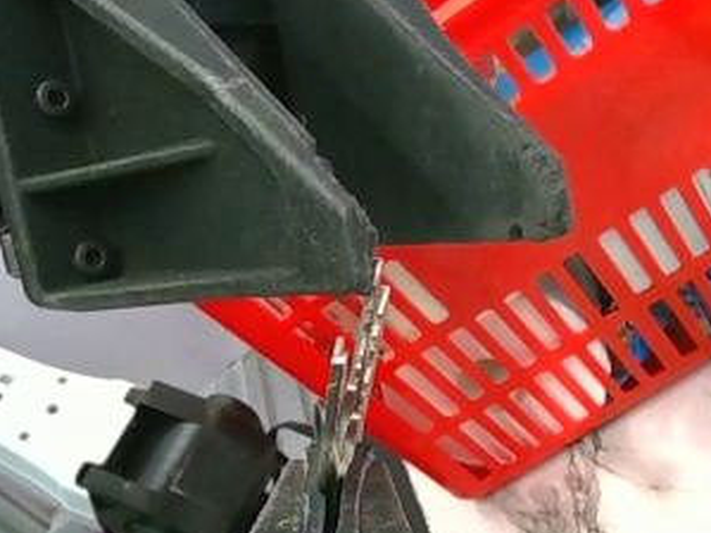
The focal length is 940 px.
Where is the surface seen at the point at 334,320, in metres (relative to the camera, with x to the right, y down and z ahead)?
(-0.009, 0.023, 0.388)

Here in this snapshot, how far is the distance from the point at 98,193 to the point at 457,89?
7.1 centimetres

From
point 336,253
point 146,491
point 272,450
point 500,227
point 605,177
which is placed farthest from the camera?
point 272,450

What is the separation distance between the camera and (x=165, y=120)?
0.537 ft

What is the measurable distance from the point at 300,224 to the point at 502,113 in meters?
0.04

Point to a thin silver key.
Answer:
(360,360)

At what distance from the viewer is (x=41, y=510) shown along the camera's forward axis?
78.6 cm

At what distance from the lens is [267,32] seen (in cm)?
20.6

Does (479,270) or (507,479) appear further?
(507,479)

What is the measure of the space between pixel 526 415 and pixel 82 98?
0.31 m

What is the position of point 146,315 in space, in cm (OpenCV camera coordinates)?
(-16.7, 4.0, 75.1)

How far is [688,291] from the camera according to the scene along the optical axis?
42.6 centimetres

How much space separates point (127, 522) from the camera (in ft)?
1.41

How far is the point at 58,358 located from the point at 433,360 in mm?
423

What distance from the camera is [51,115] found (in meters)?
0.18

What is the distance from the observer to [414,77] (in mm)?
174

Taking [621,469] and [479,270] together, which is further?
[621,469]

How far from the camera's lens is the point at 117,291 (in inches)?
7.06
